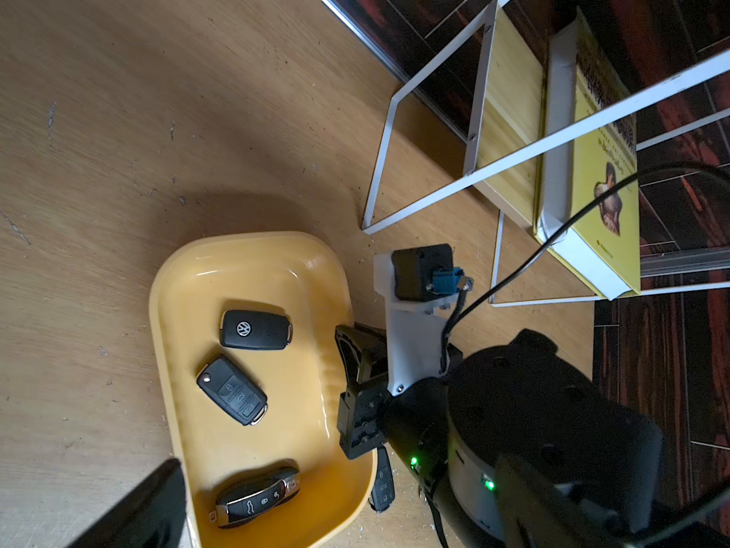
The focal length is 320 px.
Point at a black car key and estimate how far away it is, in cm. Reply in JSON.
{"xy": [227, 385], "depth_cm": 28.4}
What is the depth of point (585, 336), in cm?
78.5
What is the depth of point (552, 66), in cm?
36.8
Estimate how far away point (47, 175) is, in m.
0.250
